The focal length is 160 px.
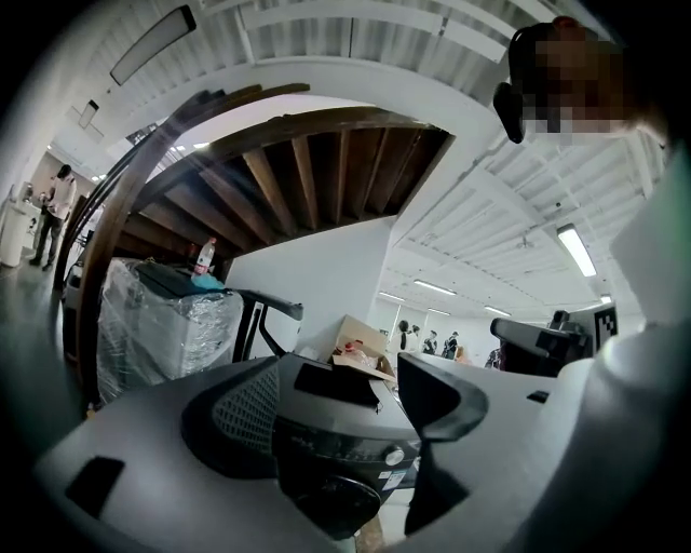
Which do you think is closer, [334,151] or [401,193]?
[334,151]

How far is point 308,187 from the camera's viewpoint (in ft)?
3.796

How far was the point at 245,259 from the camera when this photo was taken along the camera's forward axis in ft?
5.843

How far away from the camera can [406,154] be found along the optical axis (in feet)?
3.359

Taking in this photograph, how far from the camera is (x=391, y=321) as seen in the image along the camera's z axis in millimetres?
5305

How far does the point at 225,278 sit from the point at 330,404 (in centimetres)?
198.3

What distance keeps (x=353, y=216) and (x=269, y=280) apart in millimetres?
1234

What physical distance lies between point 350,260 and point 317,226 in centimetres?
55.3

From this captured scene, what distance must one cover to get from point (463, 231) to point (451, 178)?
113.1 centimetres

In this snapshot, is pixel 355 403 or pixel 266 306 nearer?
pixel 355 403

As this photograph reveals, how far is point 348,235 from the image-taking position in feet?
6.208

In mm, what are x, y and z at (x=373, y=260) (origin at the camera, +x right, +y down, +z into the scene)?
(350, -164, 1919)

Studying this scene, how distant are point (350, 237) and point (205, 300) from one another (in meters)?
1.607

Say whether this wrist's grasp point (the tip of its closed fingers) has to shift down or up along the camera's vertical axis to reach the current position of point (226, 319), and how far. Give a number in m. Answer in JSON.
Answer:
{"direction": "down", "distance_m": 0.148}

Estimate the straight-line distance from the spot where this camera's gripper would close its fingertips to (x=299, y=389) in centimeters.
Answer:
58.6

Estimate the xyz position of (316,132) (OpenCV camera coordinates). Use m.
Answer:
(-0.137, -0.732, 0.674)

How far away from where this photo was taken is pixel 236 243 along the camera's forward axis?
152.1 cm

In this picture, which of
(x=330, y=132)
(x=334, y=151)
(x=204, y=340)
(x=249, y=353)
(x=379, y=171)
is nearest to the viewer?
(x=204, y=340)

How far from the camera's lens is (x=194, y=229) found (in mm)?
1129

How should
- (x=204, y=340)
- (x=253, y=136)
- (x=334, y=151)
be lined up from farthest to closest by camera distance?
(x=334, y=151), (x=253, y=136), (x=204, y=340)

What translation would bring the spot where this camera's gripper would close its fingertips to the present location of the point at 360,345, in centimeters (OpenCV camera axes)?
(12.3, 51.1, 112.6)

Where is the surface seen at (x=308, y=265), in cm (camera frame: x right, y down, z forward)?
(-40.1, -10.7, 181.5)

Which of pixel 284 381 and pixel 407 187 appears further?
pixel 407 187

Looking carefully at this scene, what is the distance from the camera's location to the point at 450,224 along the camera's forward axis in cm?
184.0

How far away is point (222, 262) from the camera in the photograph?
1729 mm

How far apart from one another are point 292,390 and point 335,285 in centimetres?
136.9

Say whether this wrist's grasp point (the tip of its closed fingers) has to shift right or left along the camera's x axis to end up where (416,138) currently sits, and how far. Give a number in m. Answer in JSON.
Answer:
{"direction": "right", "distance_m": 0.488}
